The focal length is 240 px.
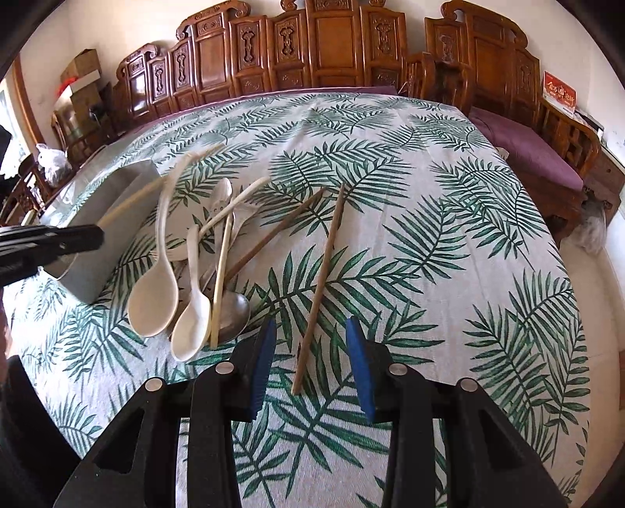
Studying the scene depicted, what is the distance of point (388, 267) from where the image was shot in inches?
7.17

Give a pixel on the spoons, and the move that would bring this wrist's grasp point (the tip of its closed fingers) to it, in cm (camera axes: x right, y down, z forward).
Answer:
(156,297), offset (-12.2, -1.1, 2.9)

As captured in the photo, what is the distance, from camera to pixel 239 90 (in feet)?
3.45

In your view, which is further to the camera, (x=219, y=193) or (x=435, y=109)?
(x=435, y=109)

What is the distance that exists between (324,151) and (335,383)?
27.9 centimetres

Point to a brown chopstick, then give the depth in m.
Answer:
(320, 288), 0.176 m

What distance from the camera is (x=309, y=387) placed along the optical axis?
135 mm

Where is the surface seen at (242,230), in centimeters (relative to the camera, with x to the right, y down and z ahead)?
(-6.6, -3.2, 22.3)

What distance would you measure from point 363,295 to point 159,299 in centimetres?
15.5

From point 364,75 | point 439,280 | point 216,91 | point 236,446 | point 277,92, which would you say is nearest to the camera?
point 236,446

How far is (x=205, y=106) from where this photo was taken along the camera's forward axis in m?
1.03

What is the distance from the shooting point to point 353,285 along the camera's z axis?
176 mm

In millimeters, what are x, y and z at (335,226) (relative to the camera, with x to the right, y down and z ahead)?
(22, -34, 213)

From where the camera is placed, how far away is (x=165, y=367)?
0.15 m

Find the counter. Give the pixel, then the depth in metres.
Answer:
(430, 234), 0.198 metres

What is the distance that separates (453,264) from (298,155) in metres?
0.24

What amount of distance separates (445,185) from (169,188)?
288 mm

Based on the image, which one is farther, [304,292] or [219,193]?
[219,193]

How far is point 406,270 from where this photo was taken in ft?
0.58

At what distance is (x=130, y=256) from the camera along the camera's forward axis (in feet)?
0.73
